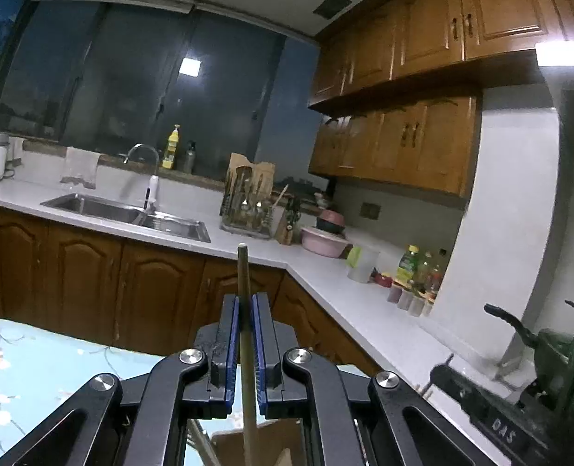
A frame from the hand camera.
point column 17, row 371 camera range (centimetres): 24.9
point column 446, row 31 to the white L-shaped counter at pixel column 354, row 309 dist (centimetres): 106.2
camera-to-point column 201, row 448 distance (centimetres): 13.9
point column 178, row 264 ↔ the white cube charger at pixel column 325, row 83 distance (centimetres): Not visible.
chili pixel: Not in view.
